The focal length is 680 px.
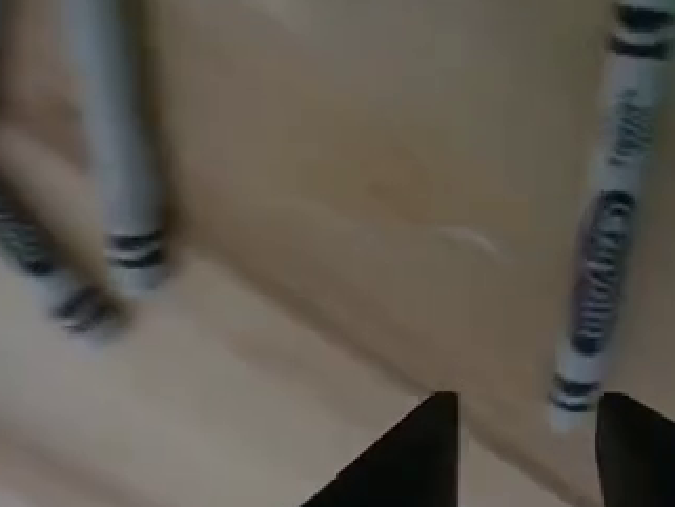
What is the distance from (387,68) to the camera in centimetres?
11.3

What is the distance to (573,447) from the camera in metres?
0.126

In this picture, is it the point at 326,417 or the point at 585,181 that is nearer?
the point at 585,181

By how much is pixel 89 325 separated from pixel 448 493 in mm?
92

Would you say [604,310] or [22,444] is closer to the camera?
[604,310]

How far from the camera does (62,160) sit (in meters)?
0.140

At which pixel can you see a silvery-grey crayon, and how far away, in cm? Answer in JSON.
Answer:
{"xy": [606, 259], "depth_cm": 10.6}

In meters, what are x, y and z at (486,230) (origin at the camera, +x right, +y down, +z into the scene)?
(0.026, -0.004, 0.117)

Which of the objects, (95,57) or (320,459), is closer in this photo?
(95,57)

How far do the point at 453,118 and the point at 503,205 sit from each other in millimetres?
17

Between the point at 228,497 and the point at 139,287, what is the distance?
5.5cm

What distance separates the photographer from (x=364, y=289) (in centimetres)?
12.9

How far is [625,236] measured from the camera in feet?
0.344

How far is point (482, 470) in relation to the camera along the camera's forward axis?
5.33 inches

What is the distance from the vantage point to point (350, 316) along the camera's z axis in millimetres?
132

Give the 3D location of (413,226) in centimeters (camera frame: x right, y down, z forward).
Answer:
(1.4, -0.5, 12.1)

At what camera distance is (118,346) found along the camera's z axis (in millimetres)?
154
